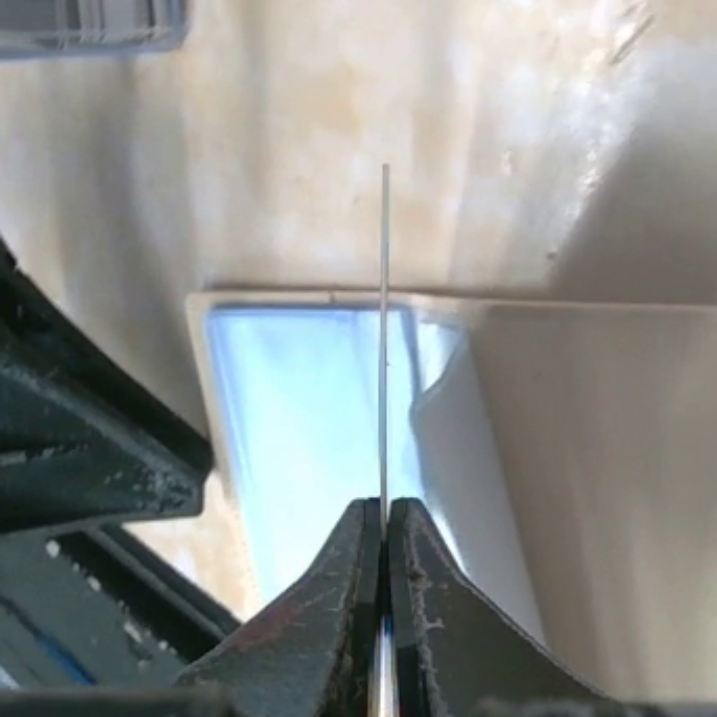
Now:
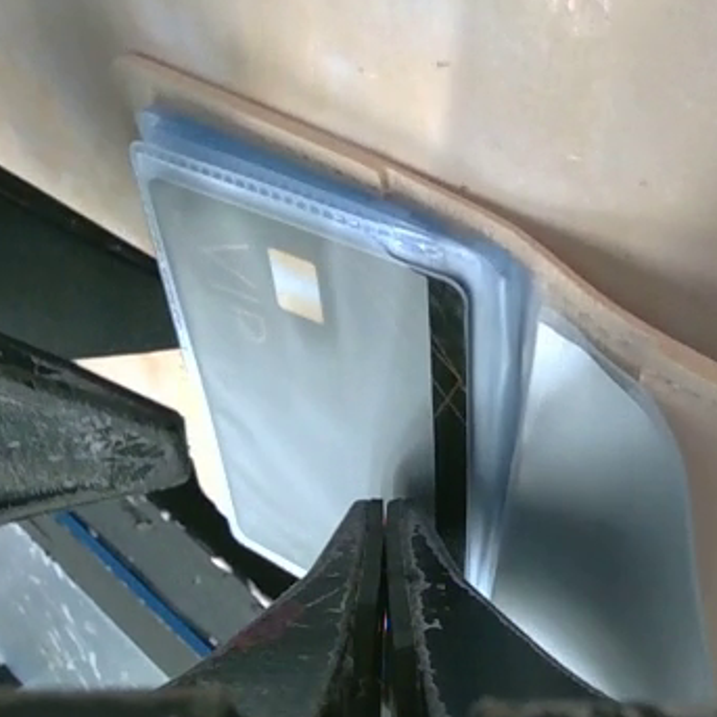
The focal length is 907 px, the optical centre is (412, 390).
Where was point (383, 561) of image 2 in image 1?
on the gripper
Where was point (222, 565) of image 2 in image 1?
hidden
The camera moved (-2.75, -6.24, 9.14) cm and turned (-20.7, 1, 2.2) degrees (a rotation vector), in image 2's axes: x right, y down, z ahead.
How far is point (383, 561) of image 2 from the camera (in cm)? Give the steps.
Match in image 1: it moves with the camera, so can't triangulate
Estimated depth ≈ 11.3 cm
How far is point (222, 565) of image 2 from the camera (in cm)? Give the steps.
Match in image 1: hidden, so can't triangulate
Estimated depth ≈ 24.8 cm
